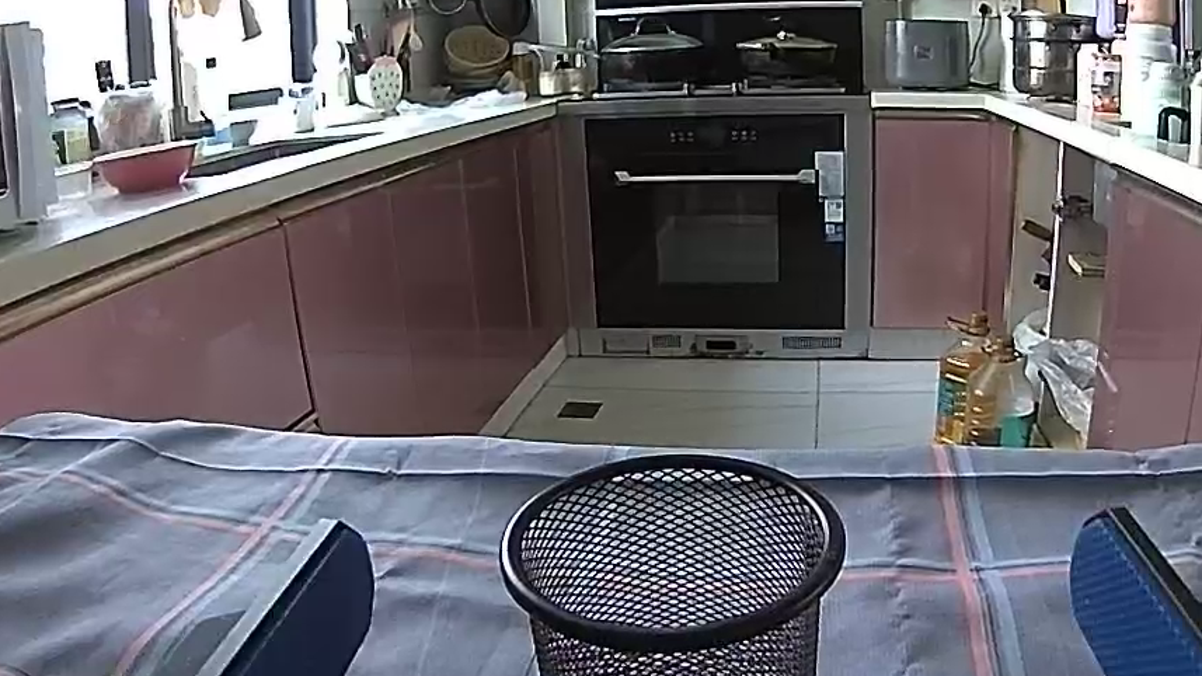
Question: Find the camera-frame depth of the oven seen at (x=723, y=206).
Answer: ~2.46 m

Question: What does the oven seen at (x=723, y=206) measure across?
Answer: ~0.80 m

